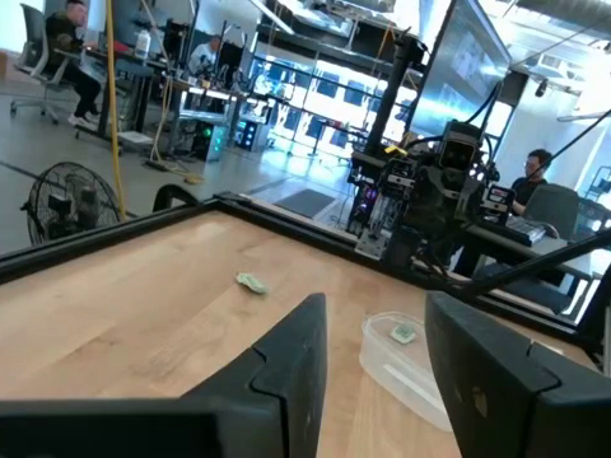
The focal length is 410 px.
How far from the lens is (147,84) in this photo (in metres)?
4.129

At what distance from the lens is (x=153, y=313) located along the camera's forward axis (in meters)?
0.425

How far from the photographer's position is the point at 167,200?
2.413ft

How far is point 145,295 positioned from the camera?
1.480 ft

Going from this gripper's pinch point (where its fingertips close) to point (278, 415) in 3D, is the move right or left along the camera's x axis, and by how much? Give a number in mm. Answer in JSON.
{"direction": "left", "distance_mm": 22}

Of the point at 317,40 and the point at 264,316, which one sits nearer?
the point at 264,316

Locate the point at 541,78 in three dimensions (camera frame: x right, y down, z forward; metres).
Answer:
(2.364, -1.513, 3.951)

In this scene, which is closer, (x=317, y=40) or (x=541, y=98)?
(x=541, y=98)

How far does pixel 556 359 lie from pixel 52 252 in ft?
1.605

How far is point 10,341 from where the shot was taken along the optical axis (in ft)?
1.097

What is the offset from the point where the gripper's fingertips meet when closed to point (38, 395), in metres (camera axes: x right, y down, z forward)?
(-0.202, 0.095, 0.187)

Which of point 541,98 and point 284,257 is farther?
point 541,98

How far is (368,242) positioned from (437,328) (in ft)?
2.307

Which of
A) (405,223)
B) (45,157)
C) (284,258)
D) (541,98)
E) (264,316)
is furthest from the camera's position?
(541,98)

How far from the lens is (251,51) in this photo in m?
4.583

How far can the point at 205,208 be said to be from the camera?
2.485 feet

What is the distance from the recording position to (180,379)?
1.137ft

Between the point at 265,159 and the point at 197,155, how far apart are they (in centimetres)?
79.2

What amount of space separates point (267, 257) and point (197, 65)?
13.366 feet

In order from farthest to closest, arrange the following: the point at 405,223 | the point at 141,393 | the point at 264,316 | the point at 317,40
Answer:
1. the point at 317,40
2. the point at 405,223
3. the point at 264,316
4. the point at 141,393

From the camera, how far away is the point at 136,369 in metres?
0.344

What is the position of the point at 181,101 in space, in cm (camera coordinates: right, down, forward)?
(-120.4, -124.8, 412.4)

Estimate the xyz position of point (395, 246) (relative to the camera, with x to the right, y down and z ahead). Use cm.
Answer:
(16.5, 3.2, 74.6)

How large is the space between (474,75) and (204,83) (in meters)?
3.308

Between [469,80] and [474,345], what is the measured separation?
159.5 centimetres

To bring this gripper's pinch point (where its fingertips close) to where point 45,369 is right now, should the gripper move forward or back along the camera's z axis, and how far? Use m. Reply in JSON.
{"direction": "forward", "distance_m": 0.209}

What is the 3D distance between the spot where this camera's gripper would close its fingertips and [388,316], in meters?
0.490
